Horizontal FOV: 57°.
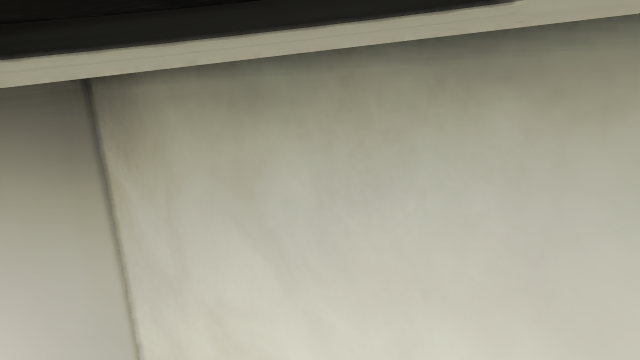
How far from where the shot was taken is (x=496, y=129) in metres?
0.888

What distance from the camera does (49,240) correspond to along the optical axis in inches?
71.83

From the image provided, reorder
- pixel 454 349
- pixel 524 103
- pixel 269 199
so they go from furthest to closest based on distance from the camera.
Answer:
1. pixel 269 199
2. pixel 454 349
3. pixel 524 103

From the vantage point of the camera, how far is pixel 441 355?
1.070m

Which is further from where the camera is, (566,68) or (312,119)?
(312,119)

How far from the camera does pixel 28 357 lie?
1806 millimetres

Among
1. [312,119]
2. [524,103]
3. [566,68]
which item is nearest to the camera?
[566,68]

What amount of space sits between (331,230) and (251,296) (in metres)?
0.380

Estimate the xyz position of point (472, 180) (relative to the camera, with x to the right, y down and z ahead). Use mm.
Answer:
(242, 1, 939)

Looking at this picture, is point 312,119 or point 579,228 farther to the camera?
point 312,119

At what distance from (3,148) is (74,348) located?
675 millimetres

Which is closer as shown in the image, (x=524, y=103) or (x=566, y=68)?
(x=566, y=68)

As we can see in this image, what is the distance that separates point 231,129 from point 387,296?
53.2cm

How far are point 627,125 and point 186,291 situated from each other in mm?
1292

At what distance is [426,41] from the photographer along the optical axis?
940 millimetres

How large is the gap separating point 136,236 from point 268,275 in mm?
652

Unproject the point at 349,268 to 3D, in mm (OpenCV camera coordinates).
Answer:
(60, 178, 1191)

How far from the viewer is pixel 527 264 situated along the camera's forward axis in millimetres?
904

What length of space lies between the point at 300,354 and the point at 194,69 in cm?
72.1

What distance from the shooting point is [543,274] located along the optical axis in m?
0.888

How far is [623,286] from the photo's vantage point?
0.807m

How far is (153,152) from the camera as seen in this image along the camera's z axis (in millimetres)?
1658

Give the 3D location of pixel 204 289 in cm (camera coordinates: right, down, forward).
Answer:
(-31.9, 30.2, 163.1)
